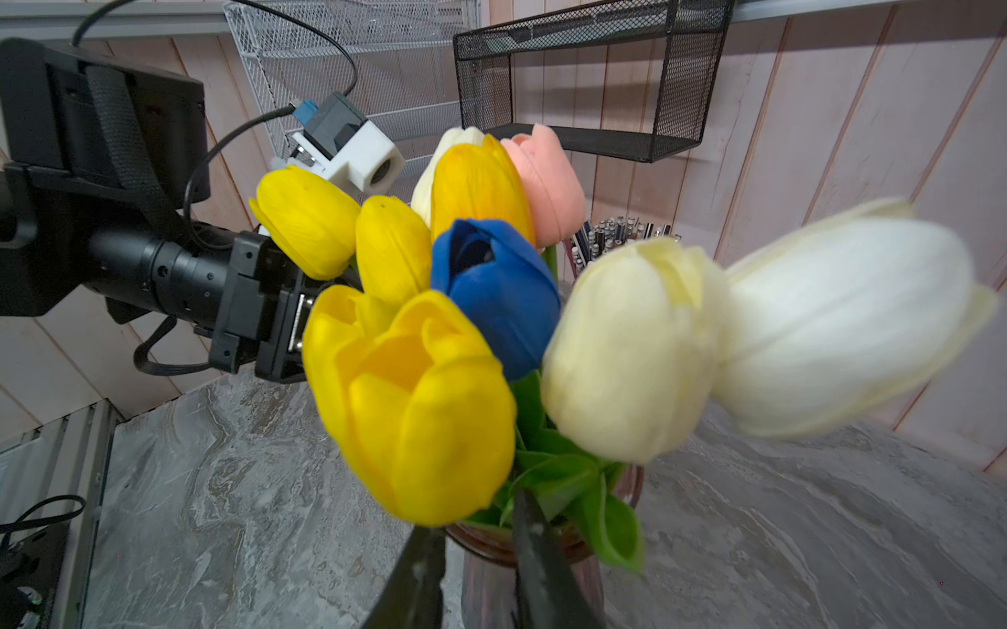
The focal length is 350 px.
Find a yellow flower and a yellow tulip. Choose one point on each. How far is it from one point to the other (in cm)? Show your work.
Yellow flower: at (306, 213), depth ≈ 13.6 cm
Yellow tulip: at (477, 180), depth ≈ 10.6 cm
Gap across the image ≈ 6.6 cm
Depth gap = 13.6 - 10.6 = 3.0 cm
Distance = √(gap across the image² + depth gap²) = √(6.6² + 3.0²) = 7.2 cm
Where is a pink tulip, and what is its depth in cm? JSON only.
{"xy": [536, 153], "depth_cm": 12.9}
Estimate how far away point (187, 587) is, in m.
0.324
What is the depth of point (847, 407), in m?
0.063
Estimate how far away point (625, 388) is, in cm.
6.5
